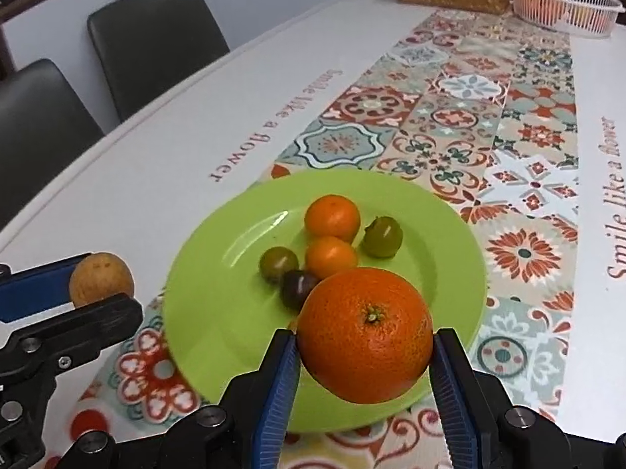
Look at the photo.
(1) If this photo were flipped vertically, top to bottom, would the large orange at <364, 328> be on the left or right side of the tan round fruit at <101, 274>?
Solution: right
(2) If I tell someone standing where the camera is to look right of the large orange at <364, 328> to find the tan round fruit at <101, 274>, is that correct advice?
Solution: no
